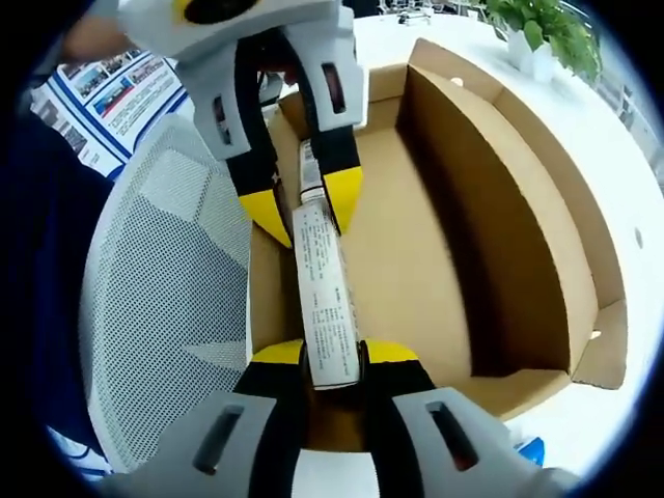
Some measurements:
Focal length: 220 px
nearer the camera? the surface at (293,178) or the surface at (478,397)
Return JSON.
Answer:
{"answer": "surface at (478,397)"}
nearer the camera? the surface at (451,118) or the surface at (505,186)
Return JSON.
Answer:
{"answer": "surface at (505,186)"}
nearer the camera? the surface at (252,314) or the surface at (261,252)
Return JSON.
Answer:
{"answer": "surface at (252,314)"}
